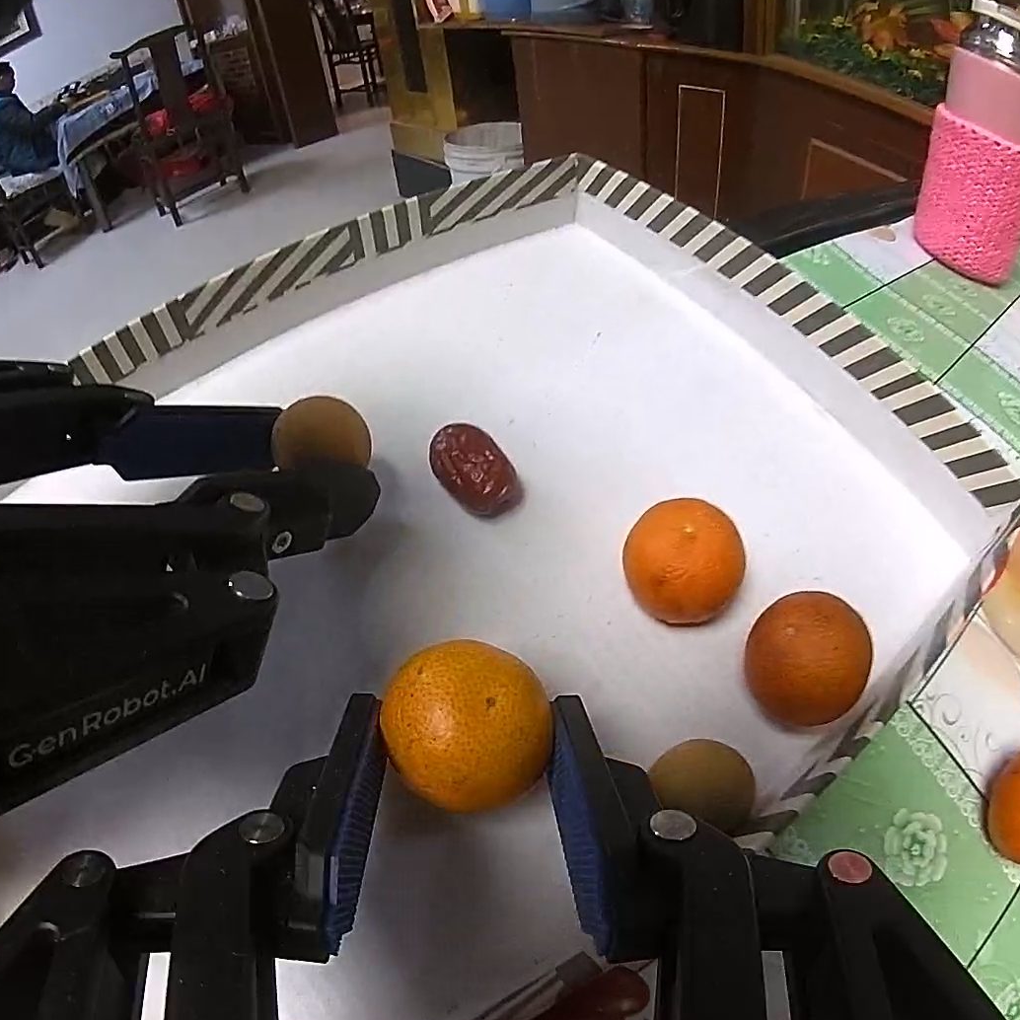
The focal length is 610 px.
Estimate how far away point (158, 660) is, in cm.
7.1
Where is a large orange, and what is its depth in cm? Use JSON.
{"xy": [464, 715], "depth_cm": 10.3}
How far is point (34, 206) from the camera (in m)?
2.372
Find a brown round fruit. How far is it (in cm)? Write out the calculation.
Pixel: (322, 426)
Endpoints: (272, 432), (368, 430)
Size in pixels = √((368 - 272)² + (432 - 430)²) = 96 px
True size ≈ 2.5 cm
Depth = focal length × true size / size in pixels = 610 × 2.5 / 96 = 15.9 cm
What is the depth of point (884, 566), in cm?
14.8
